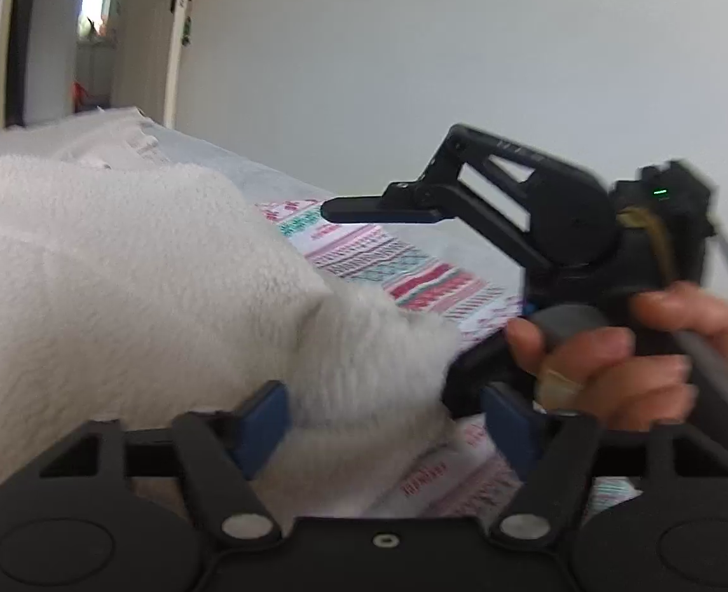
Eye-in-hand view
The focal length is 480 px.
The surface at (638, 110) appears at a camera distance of 33.9 inches.
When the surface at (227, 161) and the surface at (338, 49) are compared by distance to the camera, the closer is the surface at (227, 161).
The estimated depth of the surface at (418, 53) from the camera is 45.0 inches.
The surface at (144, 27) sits 69.6 inches from the camera.
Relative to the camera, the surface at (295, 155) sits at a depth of 59.7 inches.
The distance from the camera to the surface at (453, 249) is 22.5 inches.
